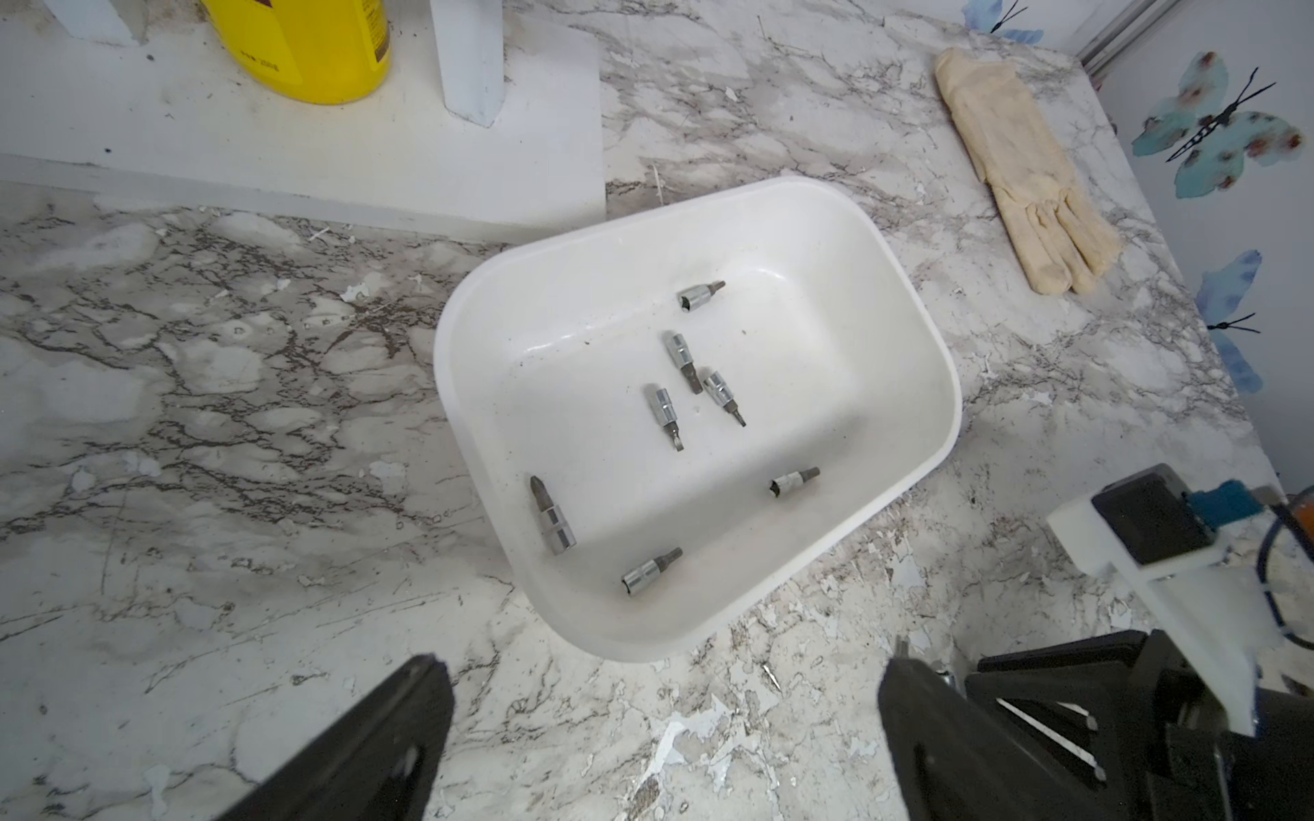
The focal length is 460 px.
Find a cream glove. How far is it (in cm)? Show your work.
Pixel: (1065, 241)
Endpoints: (978, 61), (1089, 291)
Apparent size = √((1089 - 978)² + (291 - 61)²) = 255 px
Actual size ≈ 23.9 cm
Distance = focal length · actual size / apparent size = 460 · 23.9 / 255 = 43.1 cm
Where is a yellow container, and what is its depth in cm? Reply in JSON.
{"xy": [312, 46], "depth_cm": 20.5}
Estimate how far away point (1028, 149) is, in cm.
44.2
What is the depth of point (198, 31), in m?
0.224
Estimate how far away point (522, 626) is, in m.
0.212
